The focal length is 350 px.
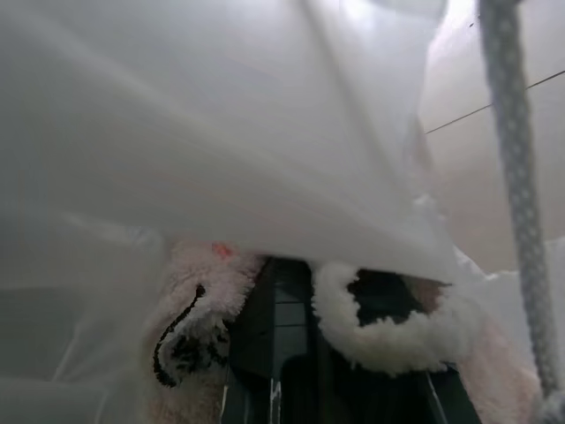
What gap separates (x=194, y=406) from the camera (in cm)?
7.5

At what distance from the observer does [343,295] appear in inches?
2.38

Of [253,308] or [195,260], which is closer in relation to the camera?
[253,308]

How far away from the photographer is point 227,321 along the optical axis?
7.2 centimetres

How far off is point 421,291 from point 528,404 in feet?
0.11

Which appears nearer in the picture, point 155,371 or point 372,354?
point 372,354

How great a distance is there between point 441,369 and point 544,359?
0.04 metres

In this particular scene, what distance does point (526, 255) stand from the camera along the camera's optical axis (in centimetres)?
6.9

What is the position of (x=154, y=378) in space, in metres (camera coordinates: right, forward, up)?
(-0.026, 0.080, -0.038)

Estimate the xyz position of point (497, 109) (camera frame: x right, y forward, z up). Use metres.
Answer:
(0.040, 0.061, 0.018)

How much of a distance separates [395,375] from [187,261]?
0.06 m

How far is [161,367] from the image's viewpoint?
76 millimetres

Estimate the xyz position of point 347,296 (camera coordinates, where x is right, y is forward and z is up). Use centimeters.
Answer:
(1.3, 6.0, -1.4)

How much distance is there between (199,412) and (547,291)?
0.251 ft

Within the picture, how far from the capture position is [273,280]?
63 millimetres

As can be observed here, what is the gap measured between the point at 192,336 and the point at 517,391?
2.88 inches

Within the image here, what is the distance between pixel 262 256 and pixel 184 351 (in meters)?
0.03

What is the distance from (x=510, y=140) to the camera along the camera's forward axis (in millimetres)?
62

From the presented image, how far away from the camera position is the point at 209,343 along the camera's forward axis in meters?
0.07

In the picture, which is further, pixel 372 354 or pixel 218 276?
pixel 218 276

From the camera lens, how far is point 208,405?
0.07m
